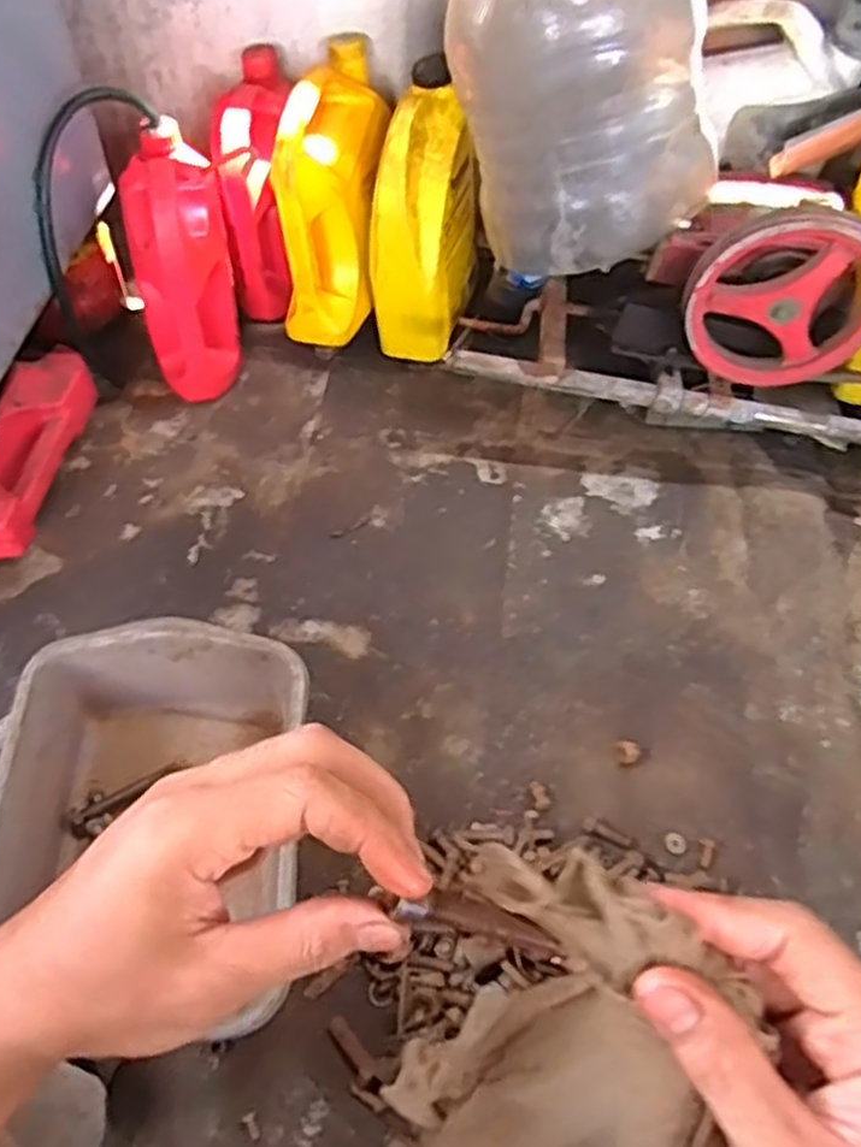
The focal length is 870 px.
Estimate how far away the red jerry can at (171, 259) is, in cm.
109.8
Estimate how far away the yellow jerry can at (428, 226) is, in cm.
111.1
